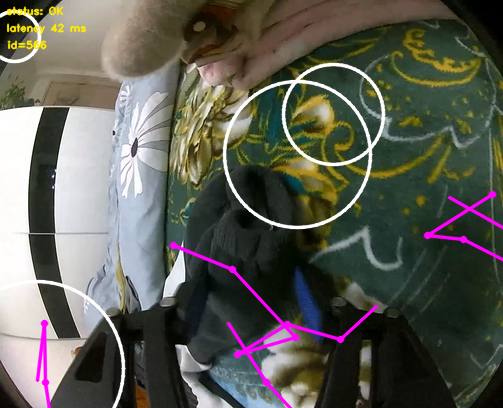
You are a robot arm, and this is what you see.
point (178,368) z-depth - 4.4 centimeters
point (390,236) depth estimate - 7.9 centimeters
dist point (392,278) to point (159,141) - 32.9 centimeters
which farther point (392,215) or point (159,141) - Point (159,141)
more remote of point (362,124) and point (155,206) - Point (155,206)
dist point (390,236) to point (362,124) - 6.3 centimeters
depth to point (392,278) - 7.8 centimeters
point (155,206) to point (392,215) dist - 29.9 centimeters
